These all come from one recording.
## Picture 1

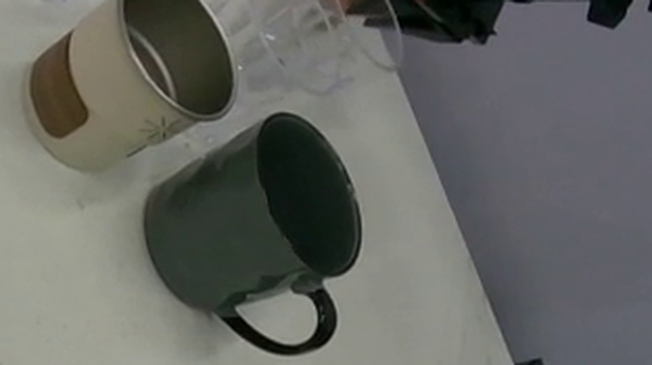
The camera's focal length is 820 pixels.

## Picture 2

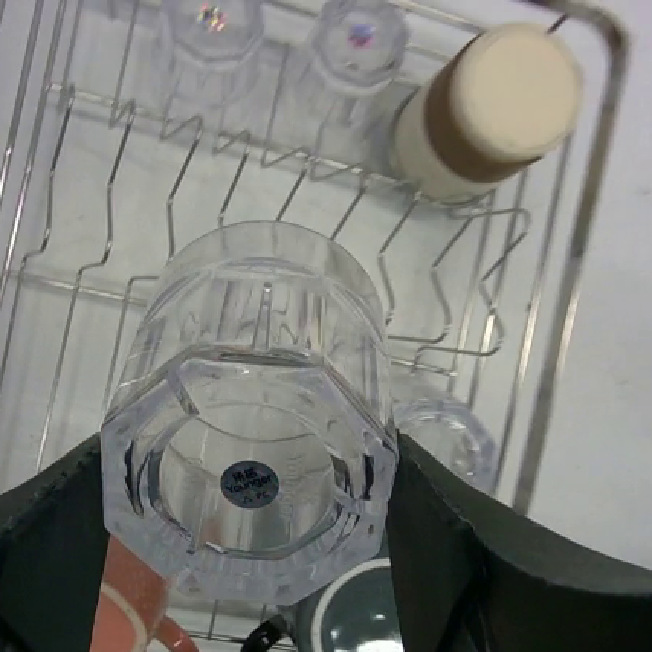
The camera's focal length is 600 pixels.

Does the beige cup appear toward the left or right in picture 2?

right

